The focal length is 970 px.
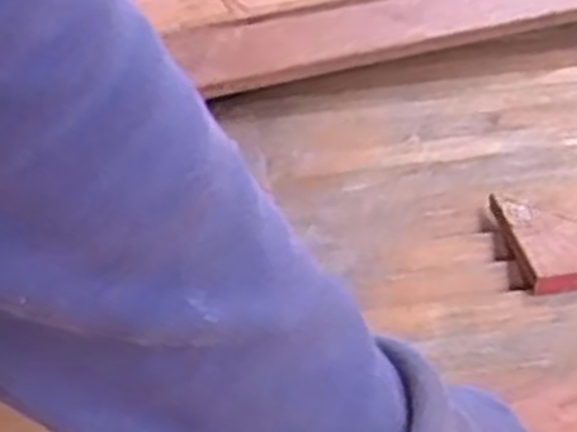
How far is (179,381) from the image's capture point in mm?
254

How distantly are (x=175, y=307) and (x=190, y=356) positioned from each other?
0.56 inches

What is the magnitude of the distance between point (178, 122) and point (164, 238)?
0.029m

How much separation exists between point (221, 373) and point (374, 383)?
0.050 meters

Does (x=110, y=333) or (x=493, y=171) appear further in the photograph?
(x=493, y=171)

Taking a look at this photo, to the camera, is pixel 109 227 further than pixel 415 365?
No

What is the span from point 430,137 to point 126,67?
39.6cm

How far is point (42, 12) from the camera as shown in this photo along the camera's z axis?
0.700ft

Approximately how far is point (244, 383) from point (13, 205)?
76 millimetres

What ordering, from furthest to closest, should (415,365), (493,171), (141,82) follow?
(493,171), (415,365), (141,82)

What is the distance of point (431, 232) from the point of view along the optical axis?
527 mm

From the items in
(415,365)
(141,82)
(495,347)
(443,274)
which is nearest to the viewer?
(141,82)

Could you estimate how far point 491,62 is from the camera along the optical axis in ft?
2.221

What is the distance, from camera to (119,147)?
231mm

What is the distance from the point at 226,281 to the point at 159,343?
24 mm

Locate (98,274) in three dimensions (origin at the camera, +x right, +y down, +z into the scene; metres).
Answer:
(-0.047, 0.014, 0.237)

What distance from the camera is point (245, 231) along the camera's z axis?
257 millimetres

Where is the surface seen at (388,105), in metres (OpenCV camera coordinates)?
(0.066, -0.072, 0.642)

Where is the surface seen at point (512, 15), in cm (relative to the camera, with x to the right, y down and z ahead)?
(14.7, -13.1, 64.0)

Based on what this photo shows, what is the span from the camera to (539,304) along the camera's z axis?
18.58 inches

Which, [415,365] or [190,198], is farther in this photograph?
[415,365]

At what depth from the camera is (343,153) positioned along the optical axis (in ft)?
1.980

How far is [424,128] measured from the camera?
619mm
